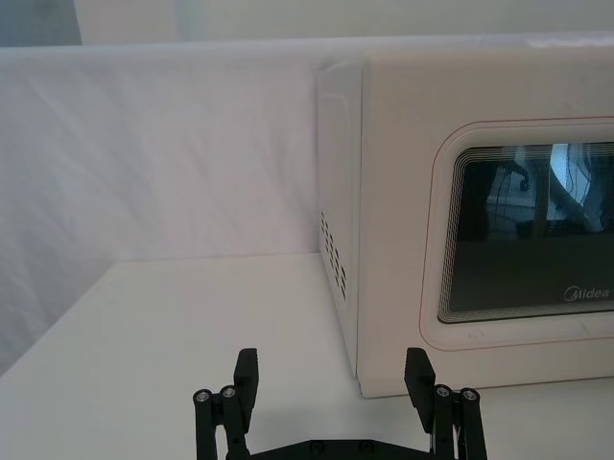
Operator: At which pixel can you see a white cloth backdrop, and how far away, in cm?
Robot: (172, 163), 52 cm
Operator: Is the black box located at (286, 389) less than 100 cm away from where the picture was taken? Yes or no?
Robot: can't see any black box
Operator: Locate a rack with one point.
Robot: not visible
